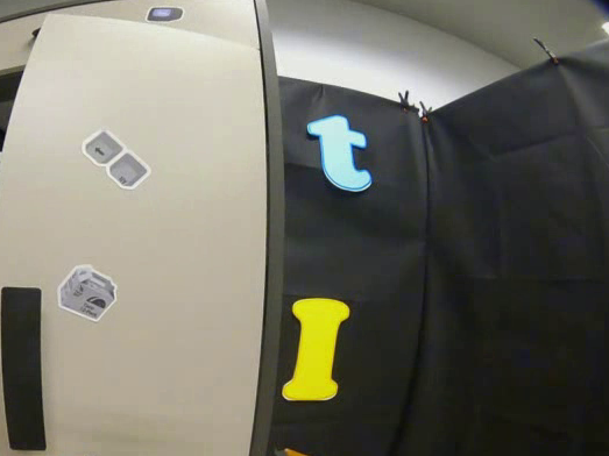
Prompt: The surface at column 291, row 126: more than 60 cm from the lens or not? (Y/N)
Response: Y

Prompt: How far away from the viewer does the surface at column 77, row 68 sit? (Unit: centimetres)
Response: about 33.5 cm

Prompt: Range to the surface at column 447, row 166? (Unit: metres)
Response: about 1.205 m

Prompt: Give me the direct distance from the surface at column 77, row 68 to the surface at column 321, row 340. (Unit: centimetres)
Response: about 96.4 cm

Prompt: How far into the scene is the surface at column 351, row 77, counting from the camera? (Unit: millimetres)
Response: about 1418 mm

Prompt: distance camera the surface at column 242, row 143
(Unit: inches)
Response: about 15.5 in

